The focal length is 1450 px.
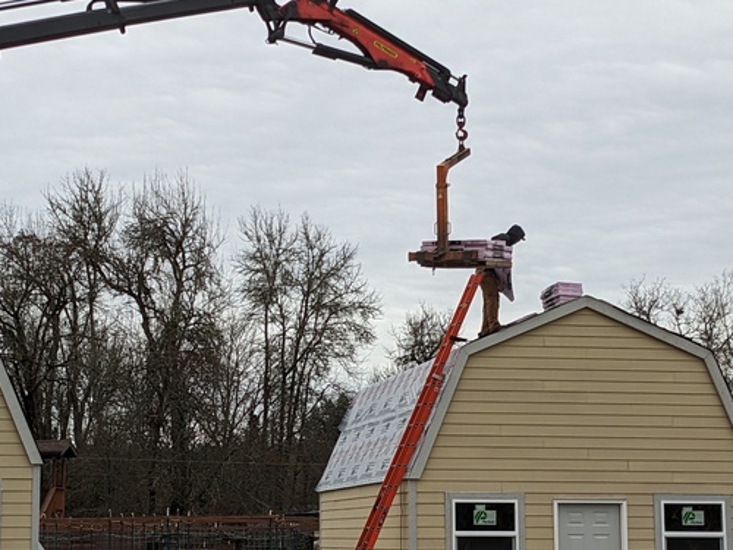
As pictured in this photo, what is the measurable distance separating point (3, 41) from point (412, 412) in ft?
21.3

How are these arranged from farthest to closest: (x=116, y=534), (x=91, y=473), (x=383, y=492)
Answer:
(x=91, y=473) > (x=116, y=534) > (x=383, y=492)

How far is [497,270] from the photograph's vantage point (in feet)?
57.1

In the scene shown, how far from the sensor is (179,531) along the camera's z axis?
27894 millimetres

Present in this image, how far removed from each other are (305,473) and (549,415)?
22326 mm

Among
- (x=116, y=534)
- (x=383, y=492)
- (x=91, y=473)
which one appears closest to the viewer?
(x=383, y=492)

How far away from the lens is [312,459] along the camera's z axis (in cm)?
3930

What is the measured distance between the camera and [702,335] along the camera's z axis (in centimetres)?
4250

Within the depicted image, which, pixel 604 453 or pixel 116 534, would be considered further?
pixel 116 534

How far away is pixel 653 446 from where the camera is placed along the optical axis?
686 inches

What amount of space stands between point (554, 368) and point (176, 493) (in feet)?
74.0

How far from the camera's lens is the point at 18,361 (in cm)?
3802

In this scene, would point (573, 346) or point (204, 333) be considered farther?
point (204, 333)

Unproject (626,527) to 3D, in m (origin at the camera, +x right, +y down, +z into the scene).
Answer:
(3.06, 2.97, 17.15)

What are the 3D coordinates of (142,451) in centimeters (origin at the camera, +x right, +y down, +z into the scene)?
(-596, 469, 3831)

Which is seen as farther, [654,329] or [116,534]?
[116,534]

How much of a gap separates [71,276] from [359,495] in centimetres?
2106

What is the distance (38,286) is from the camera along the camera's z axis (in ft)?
126

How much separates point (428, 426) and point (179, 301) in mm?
22908

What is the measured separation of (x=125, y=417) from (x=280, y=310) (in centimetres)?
527

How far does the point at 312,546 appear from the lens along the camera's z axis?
29.6 metres

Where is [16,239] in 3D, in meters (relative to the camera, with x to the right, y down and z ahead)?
(-9.37, -0.94, 38.45)

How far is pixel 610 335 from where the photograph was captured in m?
17.6
